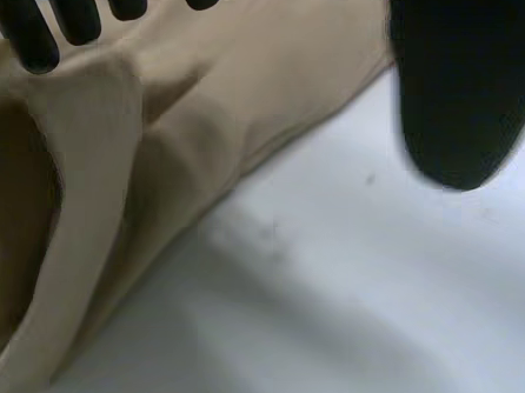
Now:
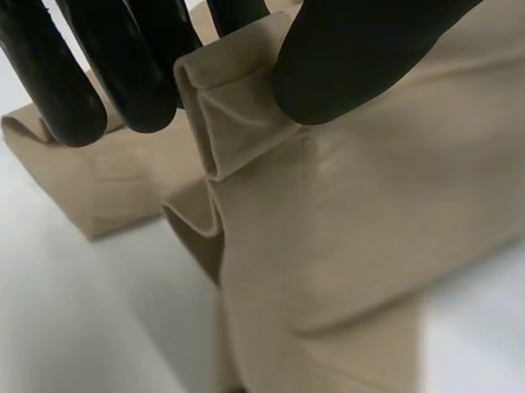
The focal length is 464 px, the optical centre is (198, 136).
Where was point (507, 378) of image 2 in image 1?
out of view
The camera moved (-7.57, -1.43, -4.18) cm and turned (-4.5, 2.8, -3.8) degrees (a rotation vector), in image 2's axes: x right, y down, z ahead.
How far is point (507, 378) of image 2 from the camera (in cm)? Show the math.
Match in image 1: out of view, so can't triangulate
Depth ≈ 18.6 cm
